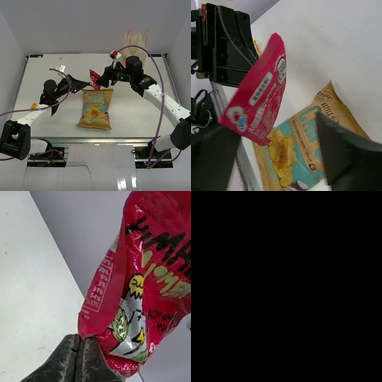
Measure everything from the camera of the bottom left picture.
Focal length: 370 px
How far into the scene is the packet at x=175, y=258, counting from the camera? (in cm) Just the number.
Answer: 15.5
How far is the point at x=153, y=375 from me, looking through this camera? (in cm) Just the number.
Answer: 86.1
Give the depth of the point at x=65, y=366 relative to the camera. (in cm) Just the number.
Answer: 10.5
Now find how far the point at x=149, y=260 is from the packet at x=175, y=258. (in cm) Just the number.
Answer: 1.1
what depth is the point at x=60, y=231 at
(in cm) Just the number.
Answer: 81.4
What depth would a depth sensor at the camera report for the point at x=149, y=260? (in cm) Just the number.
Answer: 15.4
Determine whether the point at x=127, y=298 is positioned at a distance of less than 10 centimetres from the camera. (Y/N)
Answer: N
